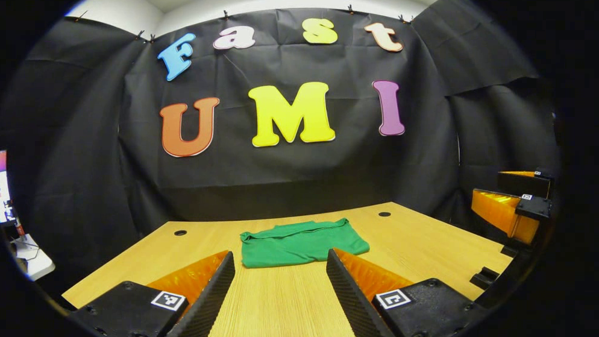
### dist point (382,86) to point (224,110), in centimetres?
Straight line: 69.5 cm.

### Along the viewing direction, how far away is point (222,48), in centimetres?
Around 73.2 cm.

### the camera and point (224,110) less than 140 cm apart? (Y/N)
Y

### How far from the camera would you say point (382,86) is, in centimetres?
That's 71.9 cm.

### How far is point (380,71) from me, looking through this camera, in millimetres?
Roughly 718 mm.

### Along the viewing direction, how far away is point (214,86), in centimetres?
I'd estimate 74.4 cm.

